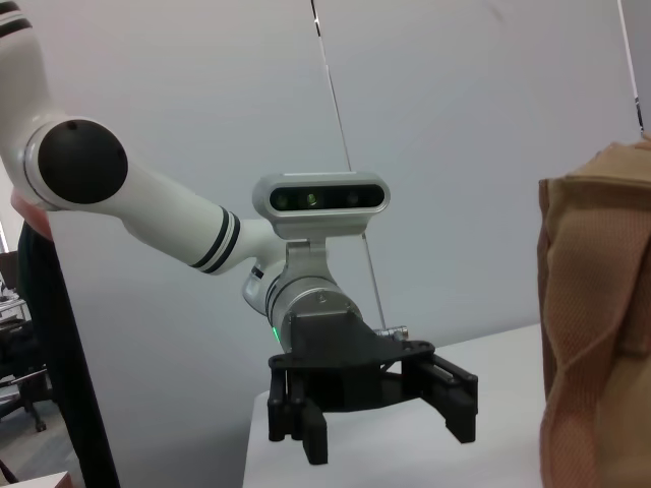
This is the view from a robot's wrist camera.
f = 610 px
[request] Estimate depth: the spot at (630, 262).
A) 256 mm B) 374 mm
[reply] A) 256 mm
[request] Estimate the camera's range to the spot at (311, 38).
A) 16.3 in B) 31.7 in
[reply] B) 31.7 in
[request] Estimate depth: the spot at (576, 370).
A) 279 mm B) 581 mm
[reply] A) 279 mm
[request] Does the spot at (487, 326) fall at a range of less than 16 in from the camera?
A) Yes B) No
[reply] B) No
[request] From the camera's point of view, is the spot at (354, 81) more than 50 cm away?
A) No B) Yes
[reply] B) Yes
